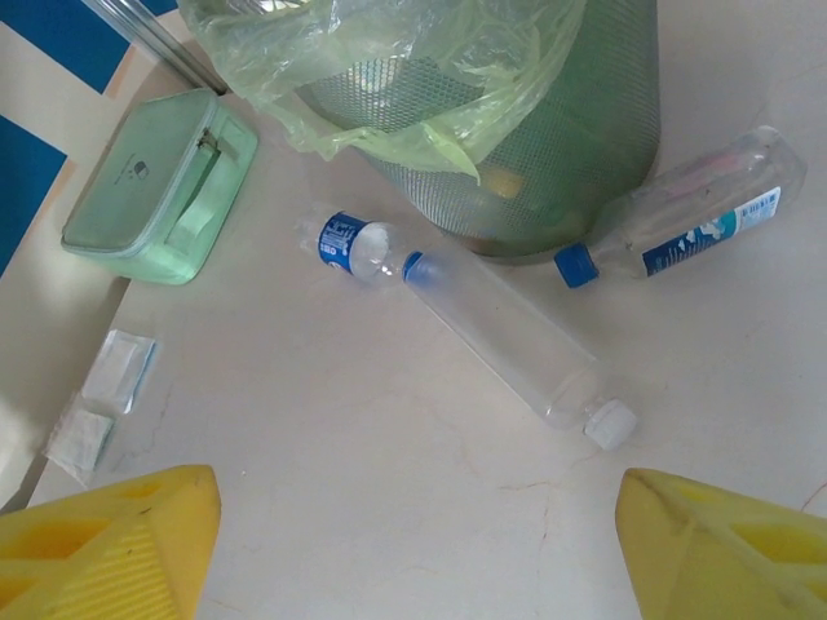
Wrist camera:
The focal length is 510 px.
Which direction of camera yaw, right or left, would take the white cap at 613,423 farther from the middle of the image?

Left

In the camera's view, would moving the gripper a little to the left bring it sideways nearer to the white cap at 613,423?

No

